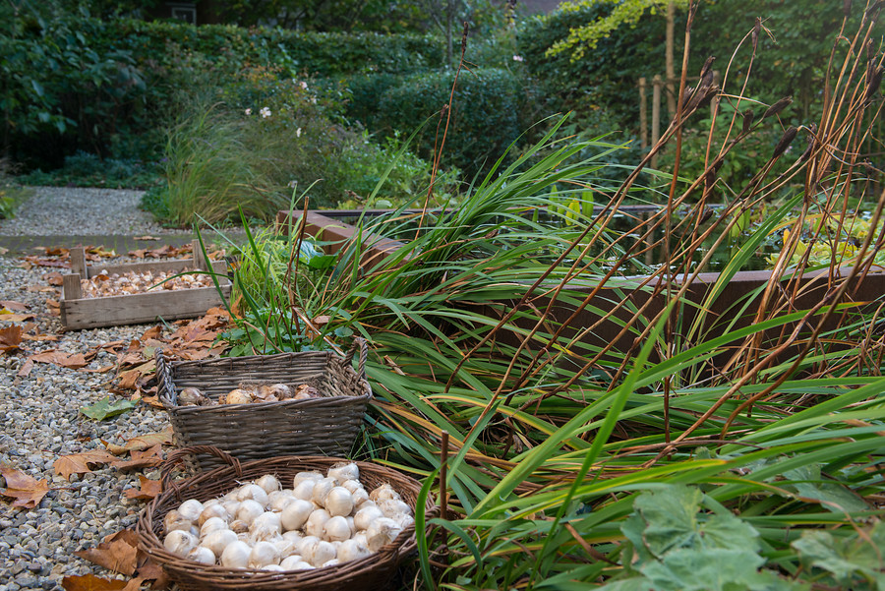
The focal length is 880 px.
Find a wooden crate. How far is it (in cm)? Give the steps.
Position in the image: (138, 302)
Edges: (61, 302), (230, 284)
Size in the image = √((230 - 61)² + (302 - 284)²) = 170 px
Actual size ≈ 50.9 cm
Depth = focal length × actual size / size in the image = 880 × 50.9 / 170 = 263.5 cm
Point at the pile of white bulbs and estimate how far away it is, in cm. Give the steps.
Position in the image: (289, 522)
Edges: (165, 536), (411, 510)
Size in the image = √((411 - 165)² + (536 - 510)²) = 247 px
Actual size ≈ 36.1 cm
Depth = focal length × actual size / size in the image = 880 × 36.1 / 247 = 128.6 cm
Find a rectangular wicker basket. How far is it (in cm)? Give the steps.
Position in the image: (268, 417)
Edges: (166, 407), (367, 401)
Size in the image = √((367 - 166)² + (407 - 401)²) = 201 px
Actual size ≈ 33.8 cm
Depth = focal length × actual size / size in the image = 880 × 33.8 / 201 = 148.0 cm
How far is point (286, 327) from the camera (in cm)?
185.6
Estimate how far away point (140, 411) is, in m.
1.944
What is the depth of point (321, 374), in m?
1.694
